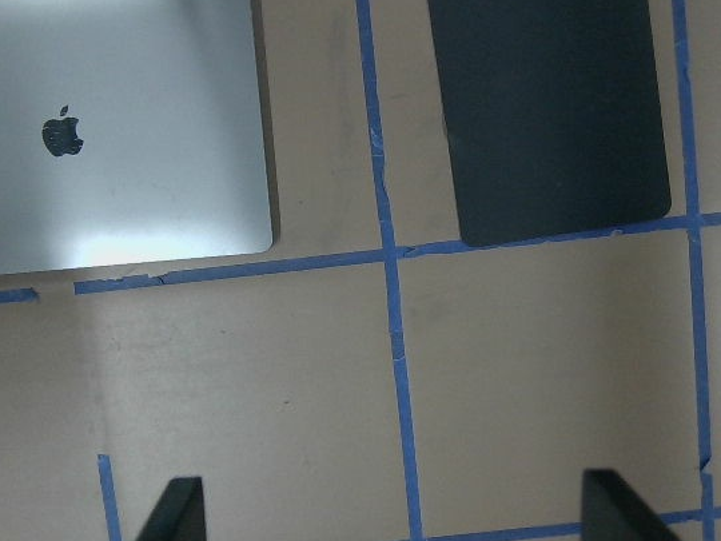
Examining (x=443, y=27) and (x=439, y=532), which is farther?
(x=439, y=532)

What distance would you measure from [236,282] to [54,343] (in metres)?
0.155

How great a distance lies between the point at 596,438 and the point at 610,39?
312 mm

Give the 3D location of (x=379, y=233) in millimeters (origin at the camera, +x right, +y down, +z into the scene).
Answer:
(15, -29, 485)

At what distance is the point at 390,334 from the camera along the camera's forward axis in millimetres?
494

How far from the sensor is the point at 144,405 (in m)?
0.496

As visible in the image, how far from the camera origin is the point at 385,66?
0.472m

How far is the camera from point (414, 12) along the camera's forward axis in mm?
469

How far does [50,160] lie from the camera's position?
1.542 feet

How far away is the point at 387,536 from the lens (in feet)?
1.676

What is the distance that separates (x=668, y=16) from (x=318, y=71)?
0.268 metres

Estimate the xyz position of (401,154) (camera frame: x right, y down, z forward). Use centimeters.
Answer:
(3.1, -9.0, 47.9)

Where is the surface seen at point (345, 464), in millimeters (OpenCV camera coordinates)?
(-13, 157, 504)

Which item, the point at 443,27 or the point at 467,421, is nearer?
the point at 443,27

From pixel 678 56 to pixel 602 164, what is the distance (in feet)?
0.325

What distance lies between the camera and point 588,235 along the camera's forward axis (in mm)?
489

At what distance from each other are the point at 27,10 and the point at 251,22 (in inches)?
6.71

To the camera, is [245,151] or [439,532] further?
[439,532]

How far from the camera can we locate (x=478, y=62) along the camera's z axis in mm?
472

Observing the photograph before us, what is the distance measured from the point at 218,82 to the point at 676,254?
0.379 metres

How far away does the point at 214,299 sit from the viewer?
488 mm
